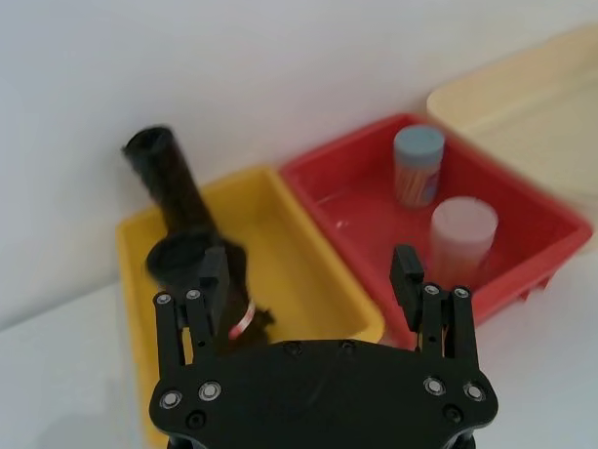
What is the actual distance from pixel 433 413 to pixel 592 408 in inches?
11.71

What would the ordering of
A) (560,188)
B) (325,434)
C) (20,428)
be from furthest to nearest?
(560,188)
(20,428)
(325,434)

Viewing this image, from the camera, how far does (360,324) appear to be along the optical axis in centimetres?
29.2

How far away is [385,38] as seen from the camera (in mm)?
405

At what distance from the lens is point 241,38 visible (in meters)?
0.341

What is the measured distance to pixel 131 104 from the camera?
13.16 inches

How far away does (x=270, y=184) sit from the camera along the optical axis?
41.7 cm

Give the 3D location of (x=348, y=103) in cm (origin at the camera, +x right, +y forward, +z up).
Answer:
(5.6, 43.5, 13.6)

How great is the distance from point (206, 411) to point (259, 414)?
0.047ft

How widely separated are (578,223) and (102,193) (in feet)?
1.391

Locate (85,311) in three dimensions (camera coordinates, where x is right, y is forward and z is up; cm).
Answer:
(-23.0, 40.9, -9.4)

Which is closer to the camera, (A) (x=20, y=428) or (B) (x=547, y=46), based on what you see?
(A) (x=20, y=428)

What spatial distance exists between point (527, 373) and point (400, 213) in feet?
0.656

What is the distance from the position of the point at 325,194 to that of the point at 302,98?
0.385 ft

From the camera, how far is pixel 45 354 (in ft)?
1.233

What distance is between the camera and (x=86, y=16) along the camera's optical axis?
0.917 feet

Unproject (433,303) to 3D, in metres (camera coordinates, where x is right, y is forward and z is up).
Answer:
(0.051, 0.145, -0.030)

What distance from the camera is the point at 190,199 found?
0.362 meters

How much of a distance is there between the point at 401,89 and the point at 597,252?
10.79 inches

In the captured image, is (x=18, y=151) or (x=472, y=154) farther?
(x=472, y=154)

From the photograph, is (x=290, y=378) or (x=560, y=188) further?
(x=560, y=188)

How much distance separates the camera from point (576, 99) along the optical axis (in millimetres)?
554

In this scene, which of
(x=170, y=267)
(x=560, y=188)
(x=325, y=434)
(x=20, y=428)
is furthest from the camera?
(x=560, y=188)
